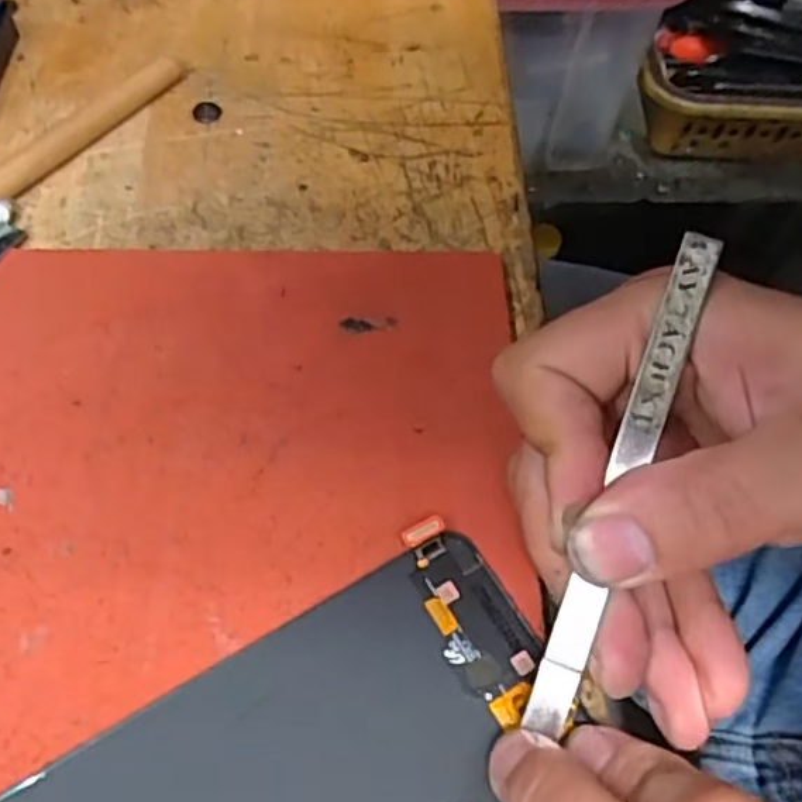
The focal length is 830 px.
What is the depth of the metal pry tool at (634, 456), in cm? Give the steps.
Opposite edges: (708, 236), (540, 736)
Real size across the view ~ 12.2 cm
Apparent size = sqrt((708 - 540)**2 + (736 - 236)**2) = 527 px
Distance = focal length * real size / apparent size = 830 * 12.2 / 527 = 19.2 cm
